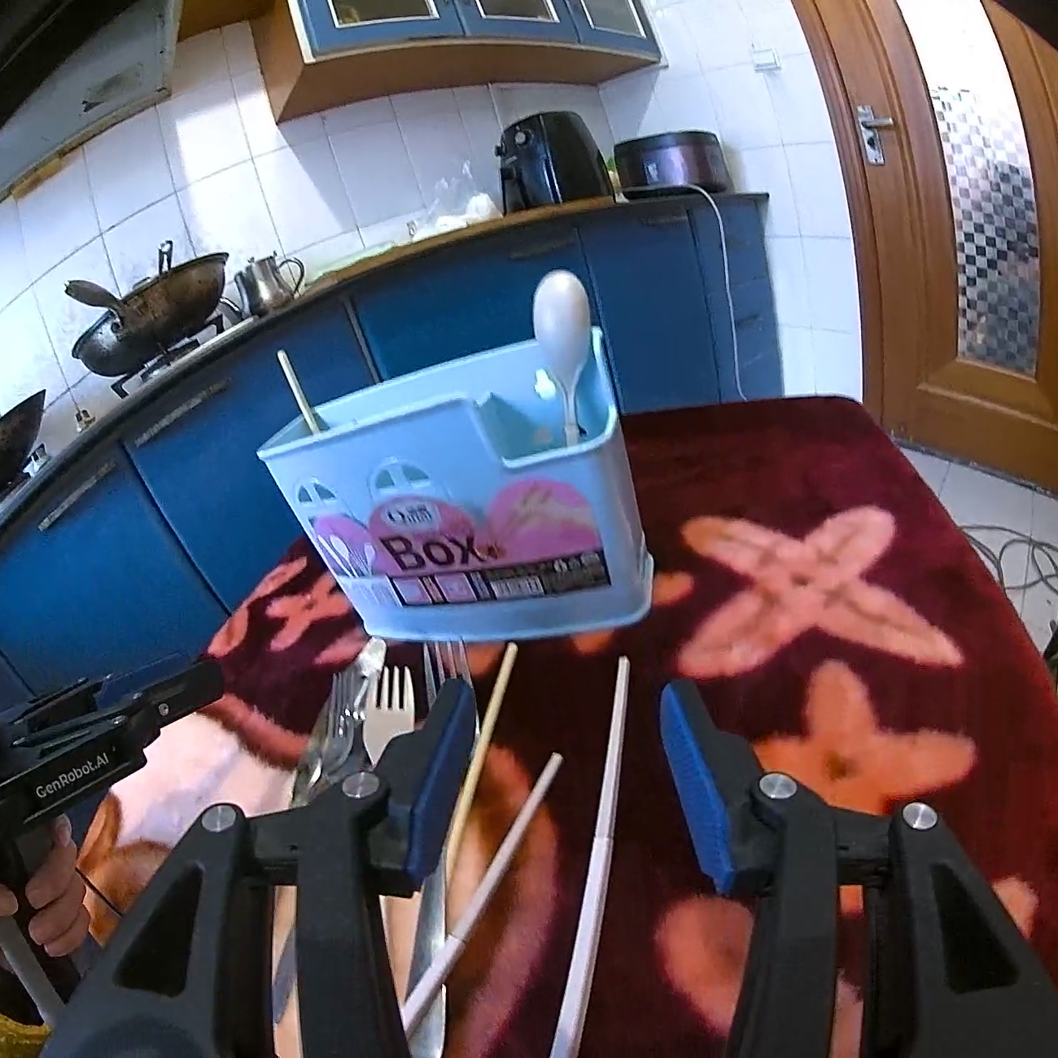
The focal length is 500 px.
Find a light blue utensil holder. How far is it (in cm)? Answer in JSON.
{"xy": [443, 497], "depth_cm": 22.3}
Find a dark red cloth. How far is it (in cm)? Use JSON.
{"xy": [869, 655], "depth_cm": 19.5}
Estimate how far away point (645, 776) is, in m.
0.182
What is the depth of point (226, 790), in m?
0.216
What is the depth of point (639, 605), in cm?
26.3
